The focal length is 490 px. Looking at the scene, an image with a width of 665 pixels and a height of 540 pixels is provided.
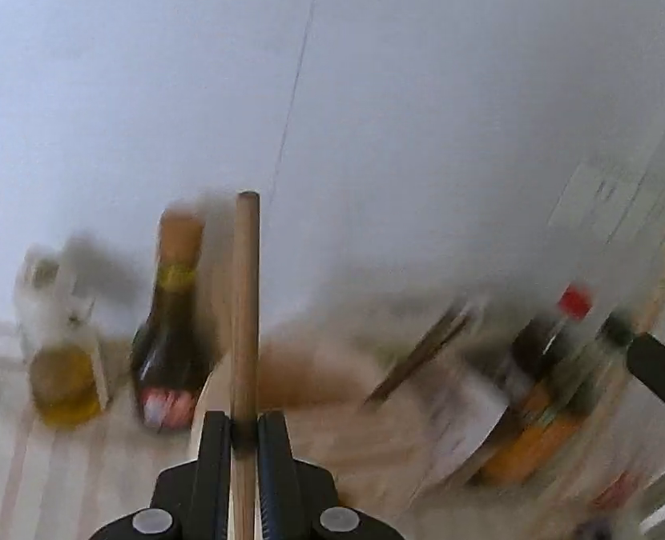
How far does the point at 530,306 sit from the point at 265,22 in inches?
15.31

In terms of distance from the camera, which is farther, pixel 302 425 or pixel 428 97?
pixel 428 97

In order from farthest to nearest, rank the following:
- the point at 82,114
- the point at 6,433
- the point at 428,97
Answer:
the point at 6,433 > the point at 428,97 > the point at 82,114

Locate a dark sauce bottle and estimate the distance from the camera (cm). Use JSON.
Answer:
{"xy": [172, 346], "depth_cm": 37.7}

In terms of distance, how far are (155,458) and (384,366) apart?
0.251m

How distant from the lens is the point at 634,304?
0.534 metres

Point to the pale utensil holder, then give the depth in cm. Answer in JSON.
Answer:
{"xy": [320, 394], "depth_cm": 32.3}

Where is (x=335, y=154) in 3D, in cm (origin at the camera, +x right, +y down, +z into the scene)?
(0.4, -8.8, 36.6)

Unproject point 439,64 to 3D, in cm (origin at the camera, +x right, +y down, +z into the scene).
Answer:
(8.2, -14.8, 32.9)

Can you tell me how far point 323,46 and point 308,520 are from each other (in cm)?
30.4

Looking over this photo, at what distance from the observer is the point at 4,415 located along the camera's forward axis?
0.394 m

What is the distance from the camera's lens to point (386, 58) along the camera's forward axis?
32.2cm

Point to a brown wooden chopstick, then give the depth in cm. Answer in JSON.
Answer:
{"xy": [246, 306], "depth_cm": 13.2}

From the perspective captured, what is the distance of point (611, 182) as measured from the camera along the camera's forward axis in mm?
417

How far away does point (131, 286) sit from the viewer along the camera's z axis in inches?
16.48

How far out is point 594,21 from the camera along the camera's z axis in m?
0.314

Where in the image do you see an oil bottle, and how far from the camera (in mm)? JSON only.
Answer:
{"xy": [64, 346], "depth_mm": 350}

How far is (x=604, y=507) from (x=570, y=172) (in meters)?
0.404

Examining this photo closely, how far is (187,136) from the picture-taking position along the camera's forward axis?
338 mm

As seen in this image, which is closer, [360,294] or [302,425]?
[302,425]

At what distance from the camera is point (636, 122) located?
1.243 feet
